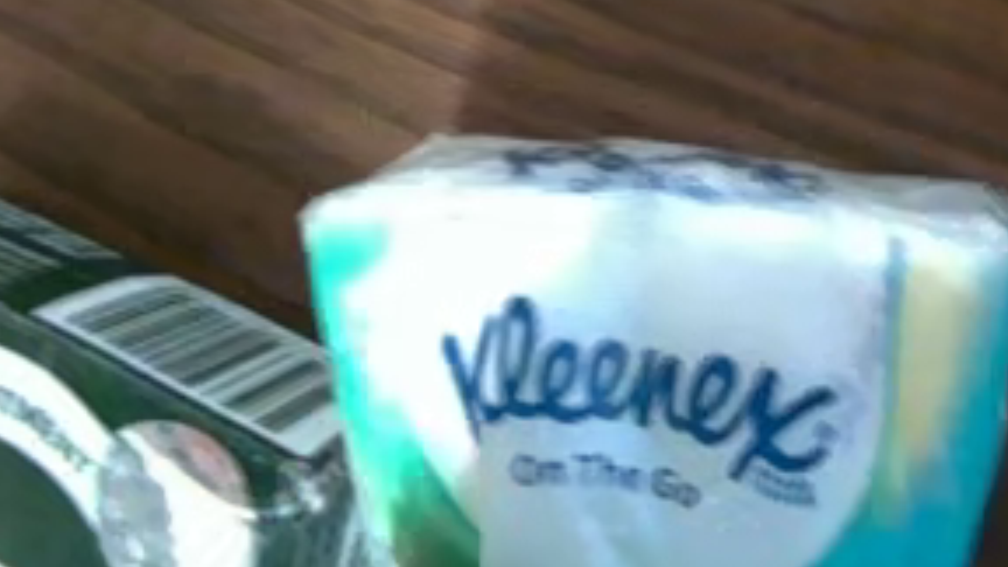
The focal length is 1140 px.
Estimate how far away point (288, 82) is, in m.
0.115
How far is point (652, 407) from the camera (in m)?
0.075
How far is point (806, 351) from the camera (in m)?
0.074
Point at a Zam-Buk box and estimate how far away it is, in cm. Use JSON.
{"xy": [1, 551], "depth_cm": 10.7}
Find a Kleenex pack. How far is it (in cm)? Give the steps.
Location: (666, 442)
Opposite edges: (365, 516), (981, 516)
Size in the image = 981 - 365 = 616 px
Actual size: about 4.4 cm
Distance = focal length * actual size / size in the image = 1140 * 4.4 / 616 = 8.1 cm
